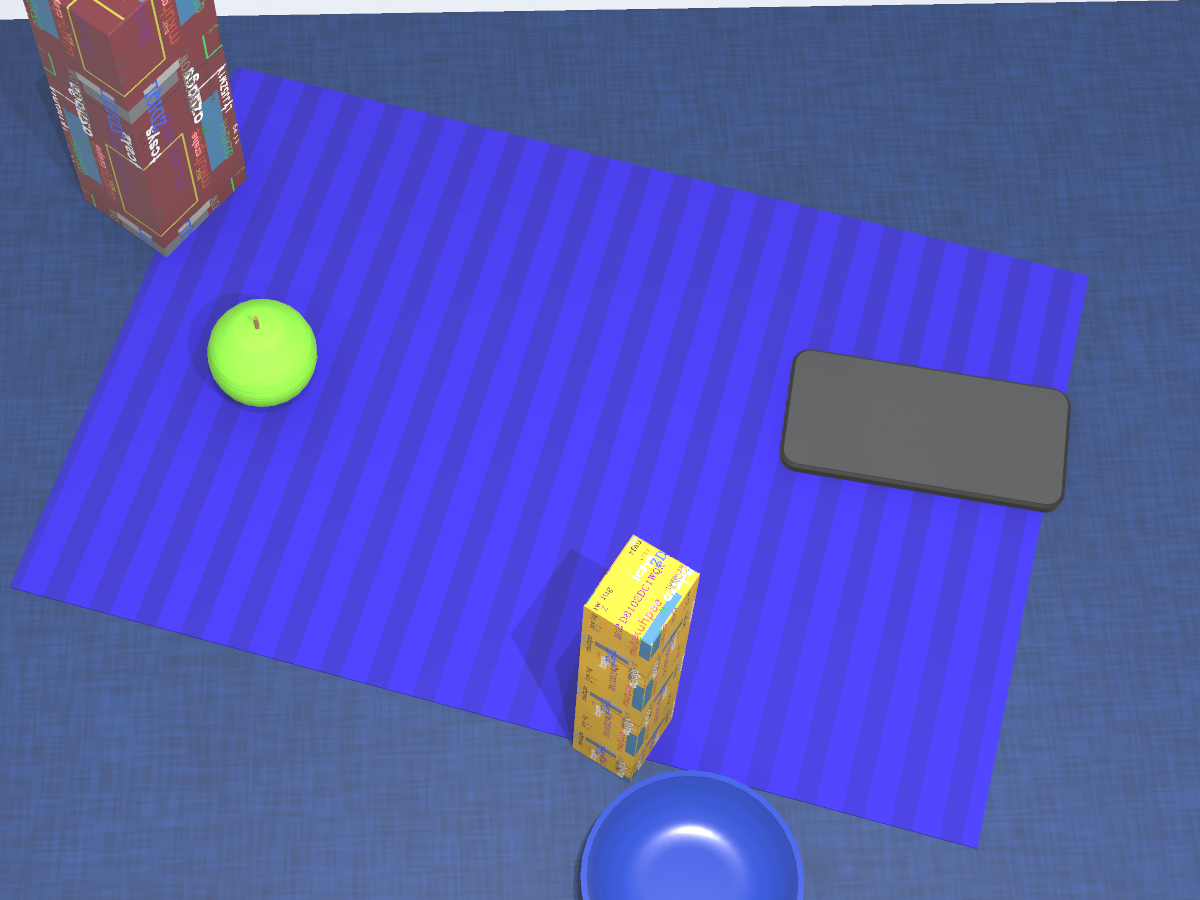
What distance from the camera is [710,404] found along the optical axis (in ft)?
4.056

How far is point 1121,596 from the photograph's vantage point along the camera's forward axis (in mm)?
1193

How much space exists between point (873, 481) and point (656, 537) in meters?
0.127

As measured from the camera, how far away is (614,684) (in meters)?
1.027

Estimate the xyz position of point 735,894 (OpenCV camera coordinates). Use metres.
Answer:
(0.069, 0.227, 1.104)

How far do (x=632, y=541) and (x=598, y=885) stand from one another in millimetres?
209

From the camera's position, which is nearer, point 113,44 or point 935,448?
point 113,44

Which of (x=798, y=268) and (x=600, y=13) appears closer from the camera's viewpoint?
(x=798, y=268)

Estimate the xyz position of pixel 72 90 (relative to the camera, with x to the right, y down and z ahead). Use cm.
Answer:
(-28.4, -19.4, 116.7)

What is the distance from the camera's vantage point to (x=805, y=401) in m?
1.230

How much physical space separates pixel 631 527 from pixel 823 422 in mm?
126

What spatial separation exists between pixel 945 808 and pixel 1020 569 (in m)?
0.147

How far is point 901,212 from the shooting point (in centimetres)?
130.3

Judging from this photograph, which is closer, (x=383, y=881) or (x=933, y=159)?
(x=383, y=881)

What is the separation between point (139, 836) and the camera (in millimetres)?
1110

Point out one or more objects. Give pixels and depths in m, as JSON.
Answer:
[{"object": "phone", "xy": [926, 430], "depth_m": 1.225}]

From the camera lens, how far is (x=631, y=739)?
1.076m

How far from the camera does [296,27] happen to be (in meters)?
1.349
